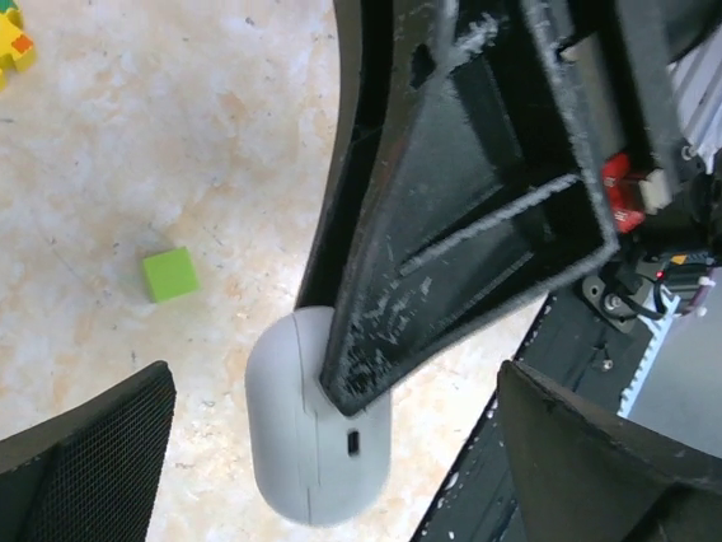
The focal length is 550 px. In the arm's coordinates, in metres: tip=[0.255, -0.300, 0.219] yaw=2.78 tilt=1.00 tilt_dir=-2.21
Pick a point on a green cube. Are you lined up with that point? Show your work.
Green cube: at (168, 266)
Going straight down, the gripper lands at: (337, 376)
Gap right in the image ≈ -0.027 m
Gap up in the image ≈ 0.052 m
Image right, in the arm's axes = (cos(yaw), sin(yaw)) = (cos(2.78), sin(2.78)) = (-0.935, 0.354)
Image up, in the arm's axes = (-sin(yaw), cos(yaw)) = (-0.354, -0.935)
Move = gap right × image right + gap up × image up = -0.027 × (-0.935, 0.354) + 0.052 × (-0.354, -0.935) = (0.007, -0.058) m
Target = tip + move = (0.255, -0.300) + (0.007, -0.058) = (0.262, -0.358) m
Length of the move = √(0.007² + (-0.058)²) = 0.058 m
Lined up (within 0.02 m)? 0.058 ≥ 0.02, so no
